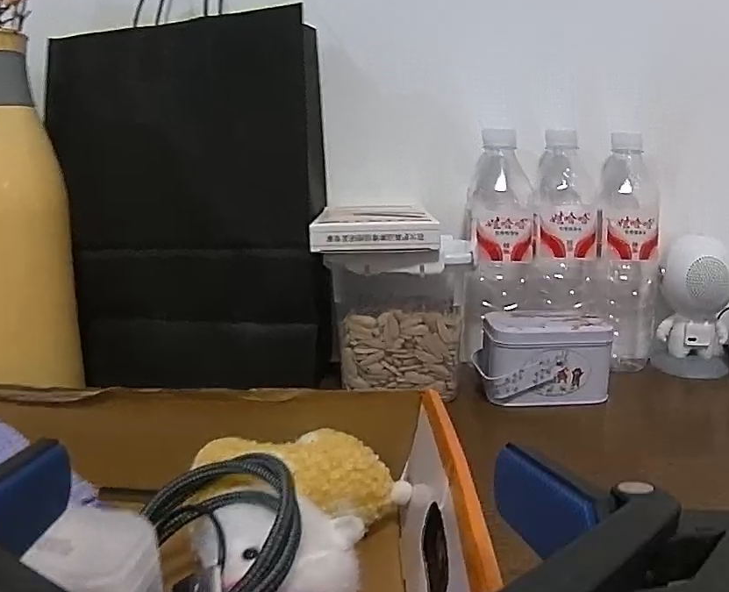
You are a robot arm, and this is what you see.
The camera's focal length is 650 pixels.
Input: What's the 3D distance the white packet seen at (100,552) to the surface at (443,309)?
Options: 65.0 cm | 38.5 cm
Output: 38.5 cm
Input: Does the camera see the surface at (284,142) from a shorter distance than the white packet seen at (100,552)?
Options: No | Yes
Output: No
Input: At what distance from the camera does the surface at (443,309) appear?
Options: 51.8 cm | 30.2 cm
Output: 51.8 cm
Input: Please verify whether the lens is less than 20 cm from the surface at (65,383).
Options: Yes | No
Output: No
